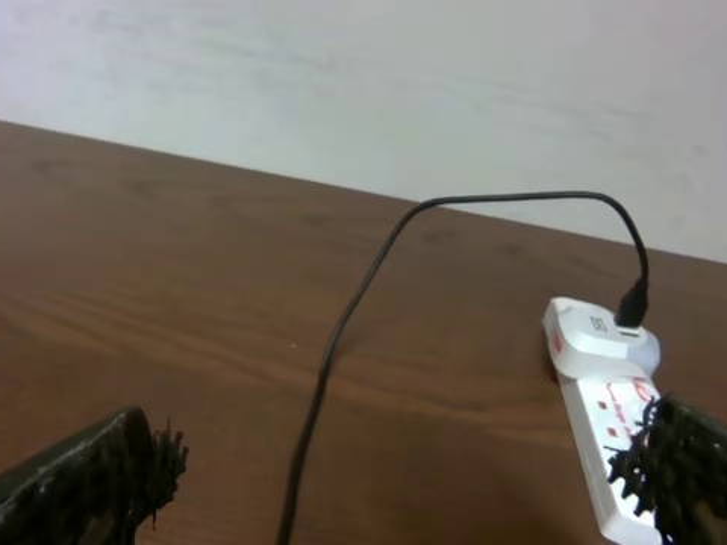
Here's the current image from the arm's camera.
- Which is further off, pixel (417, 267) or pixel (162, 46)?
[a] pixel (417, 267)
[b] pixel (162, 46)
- b
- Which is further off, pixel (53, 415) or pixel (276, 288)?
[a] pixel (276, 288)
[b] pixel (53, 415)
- a
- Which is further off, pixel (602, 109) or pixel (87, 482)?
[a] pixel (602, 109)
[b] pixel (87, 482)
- a
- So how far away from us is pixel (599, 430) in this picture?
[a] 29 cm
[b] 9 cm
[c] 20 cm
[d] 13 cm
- a
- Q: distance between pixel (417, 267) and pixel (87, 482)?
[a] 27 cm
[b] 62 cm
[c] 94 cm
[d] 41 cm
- d
